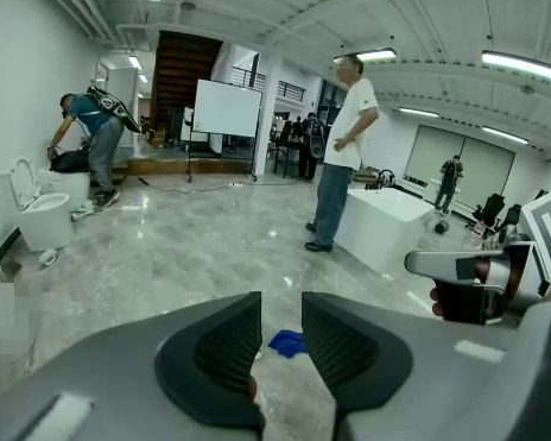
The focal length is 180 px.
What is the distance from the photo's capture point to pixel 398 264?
1662 millimetres

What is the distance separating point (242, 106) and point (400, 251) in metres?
3.216

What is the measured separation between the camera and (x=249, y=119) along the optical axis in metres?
2.967

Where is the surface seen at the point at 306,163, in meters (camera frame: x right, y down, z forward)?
(0.760, -1.385, 4.155)

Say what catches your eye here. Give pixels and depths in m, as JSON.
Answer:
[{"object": "cloth", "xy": [286, 341], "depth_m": 0.853}, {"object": "white tub", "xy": [387, 225], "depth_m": 1.367}]

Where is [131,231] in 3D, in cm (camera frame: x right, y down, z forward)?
(-135.2, 11.7, 143.7)

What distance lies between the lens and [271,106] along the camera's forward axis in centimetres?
327.2

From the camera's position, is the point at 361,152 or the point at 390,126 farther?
the point at 390,126

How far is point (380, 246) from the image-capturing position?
144.8cm

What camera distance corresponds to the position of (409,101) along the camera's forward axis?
3628 millimetres

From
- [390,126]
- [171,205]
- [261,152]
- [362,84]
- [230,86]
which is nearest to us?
[362,84]

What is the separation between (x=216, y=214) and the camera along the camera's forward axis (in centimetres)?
202.0

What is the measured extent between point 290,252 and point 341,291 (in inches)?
22.31

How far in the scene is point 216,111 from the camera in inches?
103.12

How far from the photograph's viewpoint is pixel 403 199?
6.045 feet

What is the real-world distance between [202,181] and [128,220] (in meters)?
1.556

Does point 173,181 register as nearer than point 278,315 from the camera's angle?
No

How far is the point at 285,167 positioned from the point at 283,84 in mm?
6620
